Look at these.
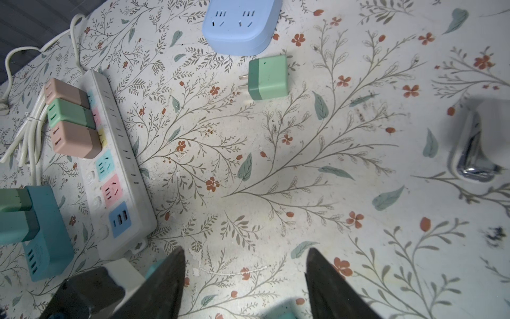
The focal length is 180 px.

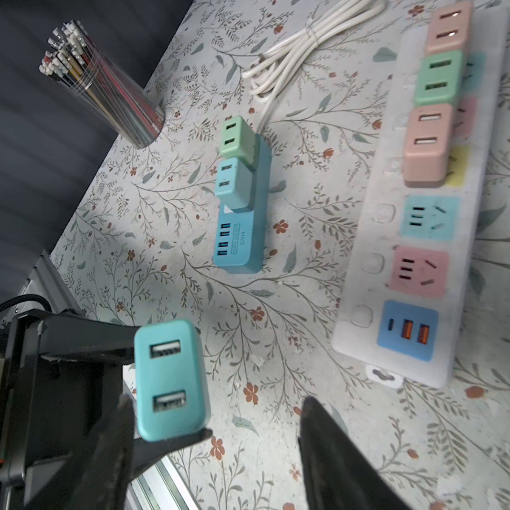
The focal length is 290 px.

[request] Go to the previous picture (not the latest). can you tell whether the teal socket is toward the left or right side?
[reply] left
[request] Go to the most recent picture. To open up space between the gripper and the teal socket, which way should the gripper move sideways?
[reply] left
